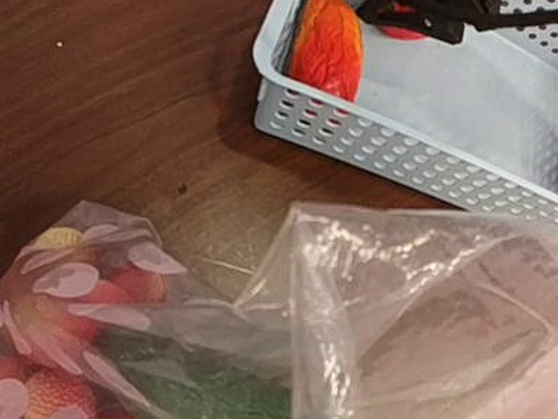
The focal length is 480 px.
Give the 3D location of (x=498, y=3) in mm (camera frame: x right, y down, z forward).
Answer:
(146, -144, 284)

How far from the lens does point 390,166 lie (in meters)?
0.303

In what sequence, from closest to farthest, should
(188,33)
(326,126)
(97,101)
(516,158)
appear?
(326,126)
(97,101)
(188,33)
(516,158)

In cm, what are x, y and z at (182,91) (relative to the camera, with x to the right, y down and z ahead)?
(-6.8, -8.2, 32.5)

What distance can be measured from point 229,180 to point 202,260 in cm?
5.6

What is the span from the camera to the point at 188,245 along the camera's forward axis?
30.0cm

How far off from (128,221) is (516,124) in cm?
32.0

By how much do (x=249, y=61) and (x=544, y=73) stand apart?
283mm

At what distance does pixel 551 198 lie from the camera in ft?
0.885

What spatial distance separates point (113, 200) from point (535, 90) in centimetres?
37.2

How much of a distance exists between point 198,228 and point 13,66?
0.604ft

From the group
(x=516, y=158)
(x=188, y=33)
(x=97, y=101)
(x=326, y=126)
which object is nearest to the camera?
(x=326, y=126)

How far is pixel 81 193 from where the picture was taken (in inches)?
11.58

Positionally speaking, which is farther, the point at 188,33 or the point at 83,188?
the point at 188,33

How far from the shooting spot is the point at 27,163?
291mm

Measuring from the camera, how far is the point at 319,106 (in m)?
0.261

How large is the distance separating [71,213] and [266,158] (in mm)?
133

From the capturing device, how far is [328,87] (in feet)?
0.993

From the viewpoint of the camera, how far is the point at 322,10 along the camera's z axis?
32.0 centimetres

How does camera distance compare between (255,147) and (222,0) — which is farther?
(222,0)

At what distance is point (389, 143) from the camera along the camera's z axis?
275 millimetres

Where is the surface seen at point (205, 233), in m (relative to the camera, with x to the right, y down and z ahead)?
(-0.047, 0.015, 0.304)

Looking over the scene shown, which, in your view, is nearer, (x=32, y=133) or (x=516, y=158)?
(x=32, y=133)
